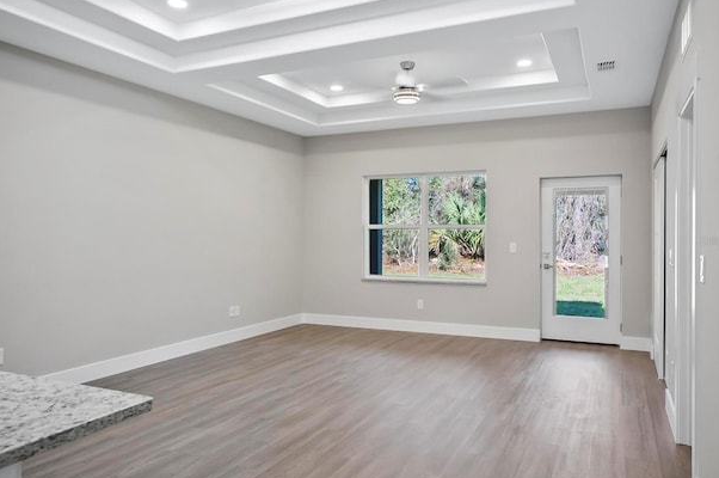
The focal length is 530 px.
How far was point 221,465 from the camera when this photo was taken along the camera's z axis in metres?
2.93

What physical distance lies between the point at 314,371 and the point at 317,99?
11.0 feet

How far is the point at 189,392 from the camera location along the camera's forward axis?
14.1 feet

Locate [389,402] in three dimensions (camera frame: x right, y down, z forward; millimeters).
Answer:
(234, 1251, 4081)

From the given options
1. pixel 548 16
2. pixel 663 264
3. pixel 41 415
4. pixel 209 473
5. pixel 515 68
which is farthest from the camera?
pixel 515 68

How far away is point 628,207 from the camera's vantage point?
6057mm

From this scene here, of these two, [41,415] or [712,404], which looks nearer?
[41,415]

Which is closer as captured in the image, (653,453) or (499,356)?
(653,453)

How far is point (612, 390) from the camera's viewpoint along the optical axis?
4.41 m

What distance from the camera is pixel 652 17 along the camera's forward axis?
3.52 meters

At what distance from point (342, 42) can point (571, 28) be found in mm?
1644

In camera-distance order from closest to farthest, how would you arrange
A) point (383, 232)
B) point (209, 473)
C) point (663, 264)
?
point (209, 473) < point (663, 264) < point (383, 232)

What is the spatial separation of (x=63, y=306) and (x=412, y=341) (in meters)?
3.79

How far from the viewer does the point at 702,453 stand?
2265 millimetres

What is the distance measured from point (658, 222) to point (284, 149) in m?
4.68

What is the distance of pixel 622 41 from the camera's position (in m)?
3.94

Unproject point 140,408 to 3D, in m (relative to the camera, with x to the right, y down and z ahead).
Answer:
(-0.50, 0.39, 1.22)

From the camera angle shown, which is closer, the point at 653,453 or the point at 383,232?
the point at 653,453

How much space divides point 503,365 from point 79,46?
4.63m

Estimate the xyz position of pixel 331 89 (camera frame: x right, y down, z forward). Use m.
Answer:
(-0.34, -1.80, 6.39)

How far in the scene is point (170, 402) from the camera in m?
4.06

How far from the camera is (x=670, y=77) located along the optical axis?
3.76 m

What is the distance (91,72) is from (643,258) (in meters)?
5.94
